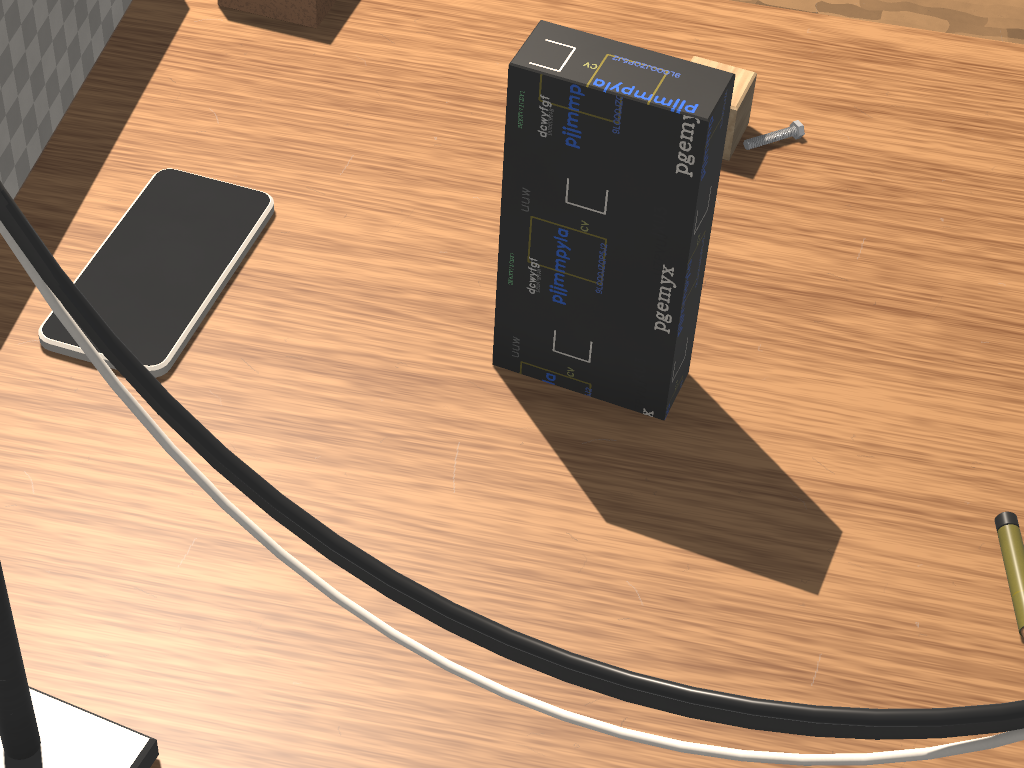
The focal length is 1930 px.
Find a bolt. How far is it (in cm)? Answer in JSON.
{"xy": [776, 135], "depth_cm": 110.5}
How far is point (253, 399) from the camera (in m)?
0.95
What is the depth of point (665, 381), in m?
0.93
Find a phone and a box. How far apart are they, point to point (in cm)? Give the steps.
Phone: at (165, 265), depth: about 100.2 cm
Box: at (606, 214), depth: about 87.6 cm
Gap in the image plane: about 22.3 cm
Depth gap = 100.2 - 87.6 = 12.6 cm
Straight-line distance = sqrt(gap in the image plane^2 + depth gap^2) = sqrt(22.3^2 + 12.6^2) = 25.6 cm
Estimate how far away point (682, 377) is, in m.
0.96
